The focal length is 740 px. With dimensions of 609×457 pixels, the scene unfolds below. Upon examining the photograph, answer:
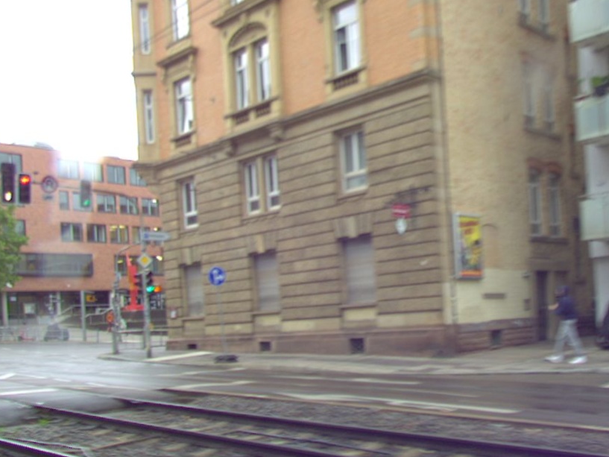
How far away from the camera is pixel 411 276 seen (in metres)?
21.4

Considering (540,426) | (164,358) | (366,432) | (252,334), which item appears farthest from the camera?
(164,358)

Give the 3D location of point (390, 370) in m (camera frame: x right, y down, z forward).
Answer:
(2.33, 3.69, 19.64)

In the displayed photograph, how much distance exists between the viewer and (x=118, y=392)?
16375mm

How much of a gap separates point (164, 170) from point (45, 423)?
2015 centimetres

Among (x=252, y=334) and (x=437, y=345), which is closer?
(x=437, y=345)

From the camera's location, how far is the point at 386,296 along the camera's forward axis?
22.0 meters

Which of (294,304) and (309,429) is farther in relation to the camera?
(294,304)

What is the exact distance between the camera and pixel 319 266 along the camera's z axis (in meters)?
24.2

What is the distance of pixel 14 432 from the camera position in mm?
11863

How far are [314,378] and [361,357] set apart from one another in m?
3.57

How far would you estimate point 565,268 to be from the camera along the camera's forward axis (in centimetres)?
2532

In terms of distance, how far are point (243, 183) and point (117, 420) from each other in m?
15.6

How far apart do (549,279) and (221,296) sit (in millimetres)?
11882

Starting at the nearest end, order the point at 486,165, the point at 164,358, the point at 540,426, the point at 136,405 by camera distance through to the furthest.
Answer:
1. the point at 540,426
2. the point at 136,405
3. the point at 486,165
4. the point at 164,358

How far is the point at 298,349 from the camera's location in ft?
80.6

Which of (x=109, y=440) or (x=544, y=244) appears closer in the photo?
(x=109, y=440)

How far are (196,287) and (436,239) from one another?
12173 millimetres

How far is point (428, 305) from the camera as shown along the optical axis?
20.8 meters

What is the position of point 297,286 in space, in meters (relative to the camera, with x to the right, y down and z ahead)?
(-0.19, 1.90, 24.83)

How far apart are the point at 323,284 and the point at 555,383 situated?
9970 millimetres

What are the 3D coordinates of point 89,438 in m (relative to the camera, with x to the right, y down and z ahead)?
(-3.04, 2.91, 10.59)

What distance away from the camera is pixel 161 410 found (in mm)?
12591
